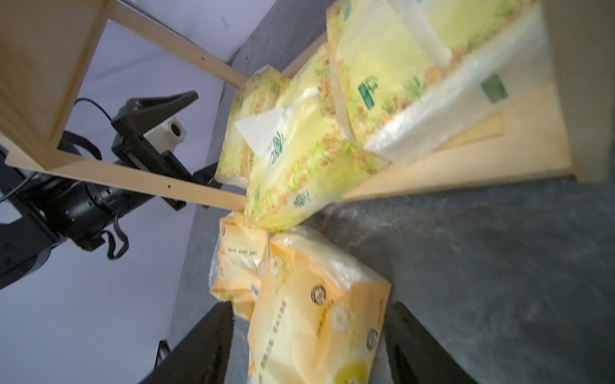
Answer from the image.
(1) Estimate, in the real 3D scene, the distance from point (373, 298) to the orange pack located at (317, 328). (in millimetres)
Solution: 39 millimetres
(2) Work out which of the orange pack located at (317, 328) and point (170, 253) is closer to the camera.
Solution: the orange pack located at (317, 328)
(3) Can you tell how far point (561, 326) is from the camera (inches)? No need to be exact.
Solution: 4 inches
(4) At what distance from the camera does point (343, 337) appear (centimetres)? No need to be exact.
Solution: 14 centimetres
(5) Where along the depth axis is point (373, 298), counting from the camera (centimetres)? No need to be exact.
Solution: 15 centimetres
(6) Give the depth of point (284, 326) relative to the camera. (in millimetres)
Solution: 157 millimetres
